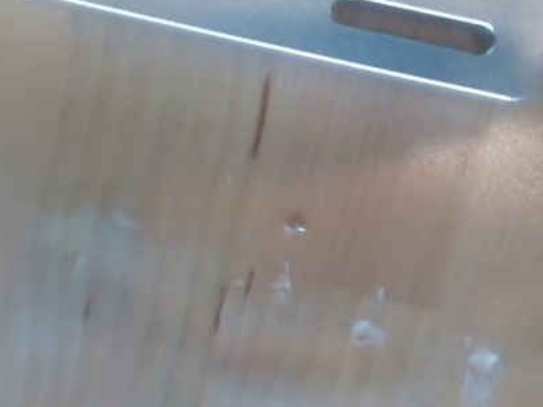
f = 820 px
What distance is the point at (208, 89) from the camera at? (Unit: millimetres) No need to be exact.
About 159 mm.
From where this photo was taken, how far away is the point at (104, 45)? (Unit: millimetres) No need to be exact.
About 158 mm.
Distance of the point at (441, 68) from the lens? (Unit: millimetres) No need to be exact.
About 157 mm.
